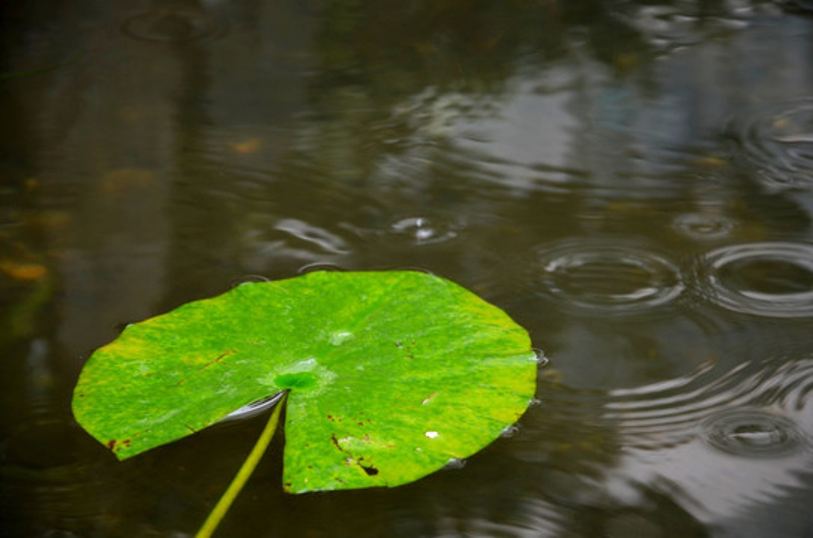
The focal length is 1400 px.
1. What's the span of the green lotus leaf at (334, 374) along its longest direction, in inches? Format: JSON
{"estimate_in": 7.5}
